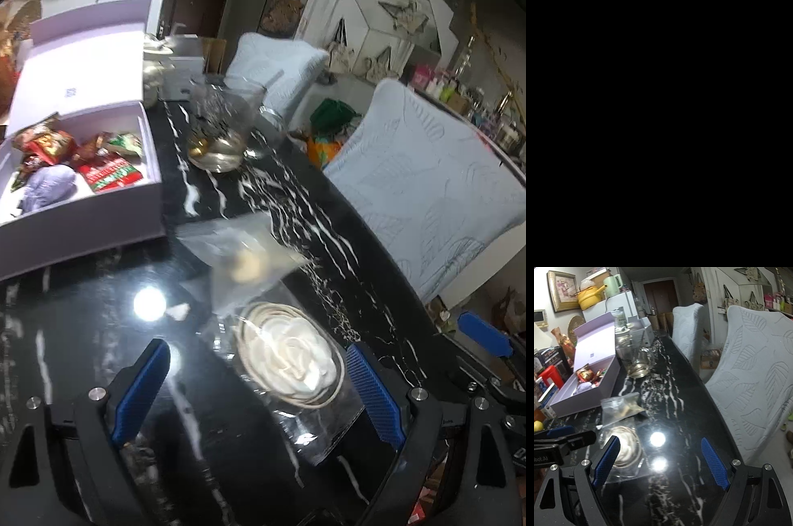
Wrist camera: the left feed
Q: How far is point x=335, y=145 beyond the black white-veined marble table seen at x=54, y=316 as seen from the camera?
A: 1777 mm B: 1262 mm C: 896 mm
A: B
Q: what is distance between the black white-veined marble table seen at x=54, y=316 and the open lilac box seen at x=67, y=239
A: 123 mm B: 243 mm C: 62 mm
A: C
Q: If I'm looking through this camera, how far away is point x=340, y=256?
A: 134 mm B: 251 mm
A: B
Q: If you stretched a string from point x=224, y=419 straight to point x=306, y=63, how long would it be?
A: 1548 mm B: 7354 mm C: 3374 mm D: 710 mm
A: D
